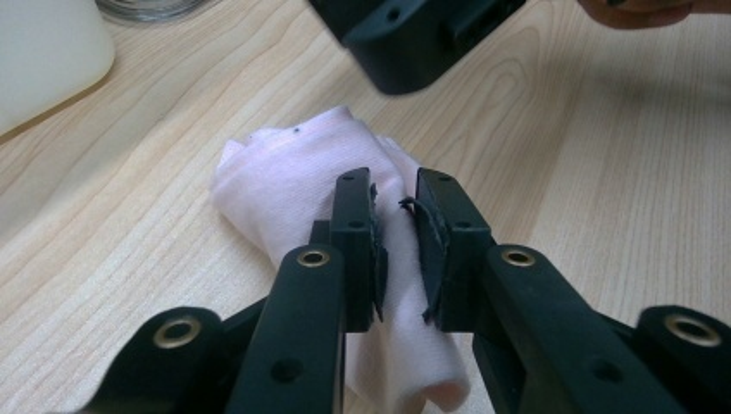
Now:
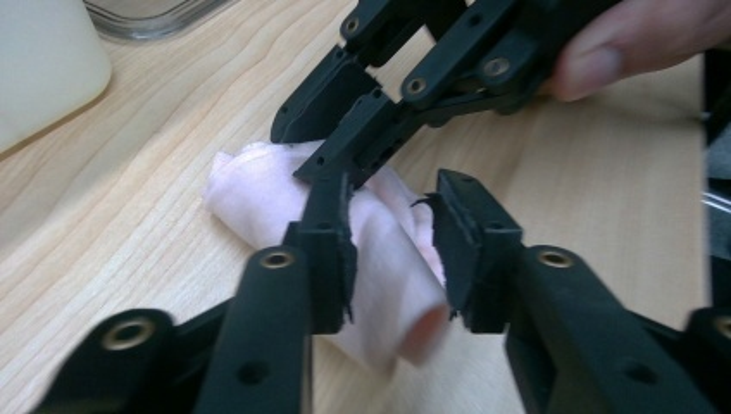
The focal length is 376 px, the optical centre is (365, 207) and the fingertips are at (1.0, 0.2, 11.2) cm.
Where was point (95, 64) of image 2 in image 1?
[98, 50]
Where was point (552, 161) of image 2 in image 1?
[595, 157]
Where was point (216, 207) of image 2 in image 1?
[224, 203]
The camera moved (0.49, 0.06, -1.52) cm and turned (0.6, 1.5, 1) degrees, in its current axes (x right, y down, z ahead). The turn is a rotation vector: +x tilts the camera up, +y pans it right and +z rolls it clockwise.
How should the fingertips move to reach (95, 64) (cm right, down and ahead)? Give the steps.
In image 1: (98, 50)
Lens distortion: small
Without the rotation = (98, 50) rotated by (-0.6, -1.5, -1) degrees = (81, 56)
Disparity in x = 81 - 95 = -14 px
Pixels from centre = 81 - 365 = -284 px
Depth = (focal length * move right - pixels from centre * move ahead) / disparity = (376 * 0.49 - (-284) * (-1.52)) / (-14) = (184.24 - 431.68) / (-14) = -247.44 / (-14) = 17.7 cm
Right of the camera: about -12.9 cm
Down from the camera: about -6.8 cm
Offset = (right, down, depth) - fingertips = (-12.9, -6.8, 17.7) - (1.0, 0.2, 11.2) = (-13.9, -7.0, 6.5) cm
Is that point where the fingertips would close? no
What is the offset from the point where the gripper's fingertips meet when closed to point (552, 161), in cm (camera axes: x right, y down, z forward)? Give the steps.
In image 1: (595, 157)
Lens distortion: small
Without the rotation = (595, 157) rotated by (-0.6, -1.5, -1) degrees = (581, 158)
Disparity in x = 581 - 552 = 29 px
Pixels from centre = 581 - 365 = 216 px
Depth = (focal length * move right - pixels from centre * move ahead) / disparity = (376 * 0.49 - 216 * (-1.52)) / 29 = (184.24 - (-328.32)) / 29 = 512.56 / 29 = 17.7 cm
Right of the camera = (x - centre x) * depth / focal length = (552 - 365) * 17.7 / 376 = 8.8 cm
Down from the camera = (y - centre y) * depth / focal length = (161 - 207) * 17.7 / 376 = -2.2 cm
Offset = (right, down, depth) - fingertips = (8.8, -2.2, 17.7) - (1.0, 0.2, 11.2) = (7.8, -2.4, 6.5) cm
Is that point where the fingertips would close? no
